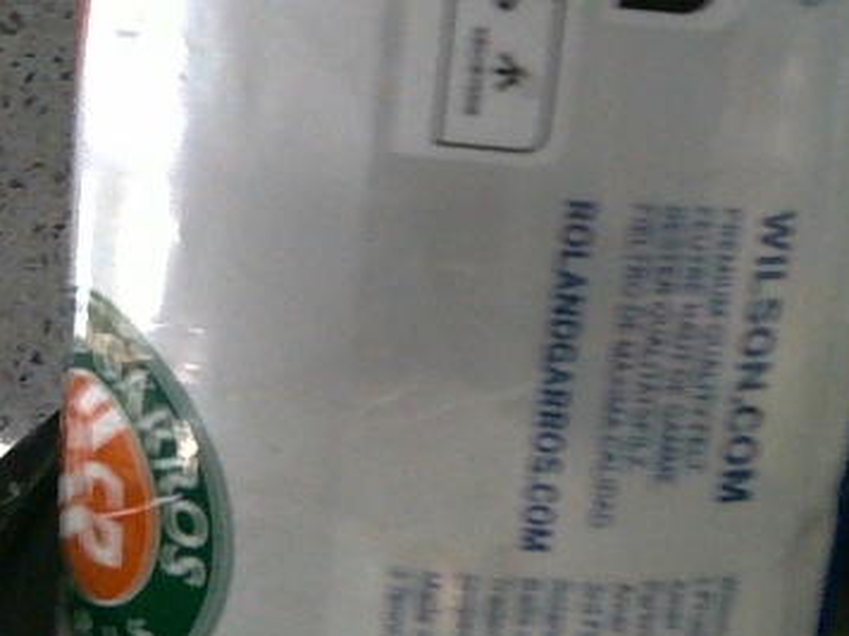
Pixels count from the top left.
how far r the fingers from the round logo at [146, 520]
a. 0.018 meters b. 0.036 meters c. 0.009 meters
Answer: b
